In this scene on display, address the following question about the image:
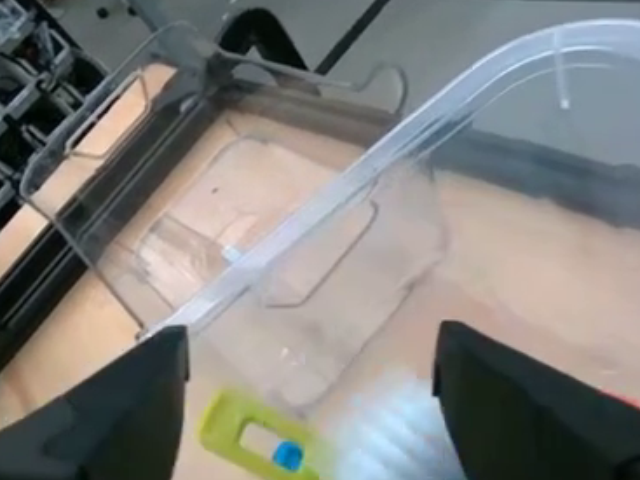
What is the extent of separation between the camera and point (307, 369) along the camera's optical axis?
0.319m

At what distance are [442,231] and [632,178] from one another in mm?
95

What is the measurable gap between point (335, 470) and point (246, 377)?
0.263 feet

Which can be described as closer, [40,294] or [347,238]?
[347,238]

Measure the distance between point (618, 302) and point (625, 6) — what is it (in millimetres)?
1534

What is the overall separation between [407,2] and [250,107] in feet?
5.474

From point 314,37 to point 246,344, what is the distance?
191.3cm

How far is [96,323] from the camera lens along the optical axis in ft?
1.383

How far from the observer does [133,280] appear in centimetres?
43.1

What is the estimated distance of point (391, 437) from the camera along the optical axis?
0.909ft

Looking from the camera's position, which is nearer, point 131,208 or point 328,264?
point 328,264

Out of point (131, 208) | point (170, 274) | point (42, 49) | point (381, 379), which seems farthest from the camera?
point (42, 49)

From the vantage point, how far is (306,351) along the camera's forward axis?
0.327m

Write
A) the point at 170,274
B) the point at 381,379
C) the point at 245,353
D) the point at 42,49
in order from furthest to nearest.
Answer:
the point at 42,49
the point at 170,274
the point at 245,353
the point at 381,379

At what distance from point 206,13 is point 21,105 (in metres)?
1.177

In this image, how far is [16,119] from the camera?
1794 millimetres

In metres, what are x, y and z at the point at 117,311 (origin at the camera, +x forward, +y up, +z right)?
(0.418, -0.055, -0.157)

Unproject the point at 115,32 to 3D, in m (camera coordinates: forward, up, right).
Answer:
(2.888, 1.100, -1.087)

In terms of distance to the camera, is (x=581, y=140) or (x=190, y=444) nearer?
(x=581, y=140)

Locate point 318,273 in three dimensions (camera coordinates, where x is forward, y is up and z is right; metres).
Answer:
(0.357, -0.021, -0.003)

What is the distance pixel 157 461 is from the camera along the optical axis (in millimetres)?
81

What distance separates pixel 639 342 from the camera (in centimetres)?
25.7

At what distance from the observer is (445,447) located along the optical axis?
26.4 cm
